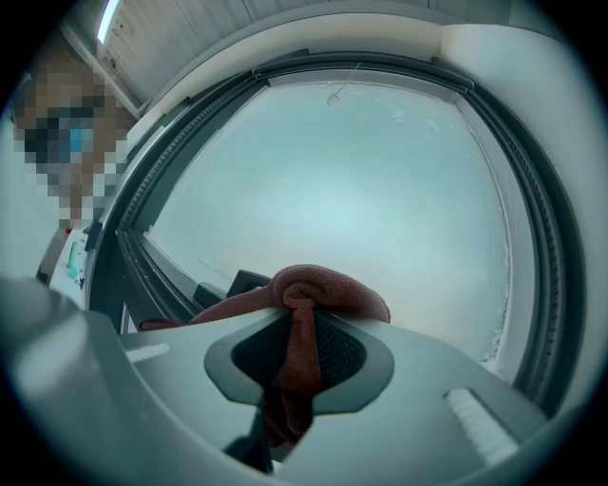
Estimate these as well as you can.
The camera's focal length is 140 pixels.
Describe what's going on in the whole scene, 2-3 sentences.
A fisheye view shows a gripper with a folded reddish-brown cloth at its dark, ridged tips. Beyond it is a large pale surface surrounded by a dark and light frame. A ceiling light shows at the upper left, above a pixelated area.
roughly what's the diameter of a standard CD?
About 12 cm
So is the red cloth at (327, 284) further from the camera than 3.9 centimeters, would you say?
yes
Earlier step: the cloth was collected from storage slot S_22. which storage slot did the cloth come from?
S_22
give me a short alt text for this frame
Gripper with a reddish-brown cloth
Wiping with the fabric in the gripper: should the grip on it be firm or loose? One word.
Firm
